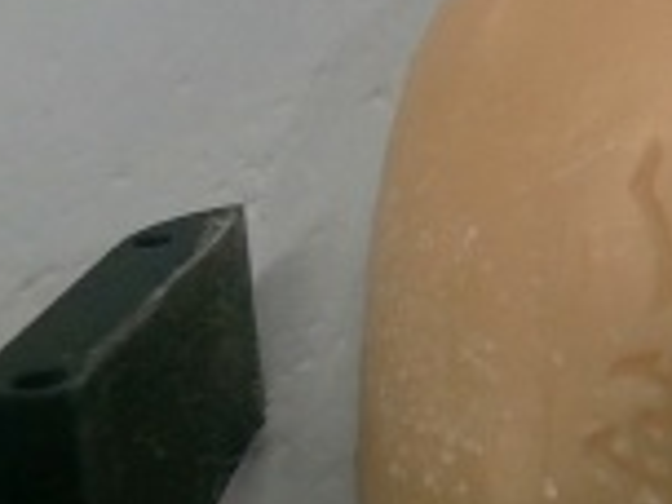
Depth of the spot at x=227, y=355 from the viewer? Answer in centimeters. The camera is 9.4 centimeters from the spot at x=227, y=355.
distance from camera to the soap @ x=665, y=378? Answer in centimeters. Maybe 6.9 centimeters.
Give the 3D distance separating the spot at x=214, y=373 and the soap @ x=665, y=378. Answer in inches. approx 1.6 inches
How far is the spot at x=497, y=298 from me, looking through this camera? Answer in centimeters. Approximately 7.5 centimeters.
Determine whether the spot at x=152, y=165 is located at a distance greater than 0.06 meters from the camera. Yes.
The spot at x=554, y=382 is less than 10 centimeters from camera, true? Yes.
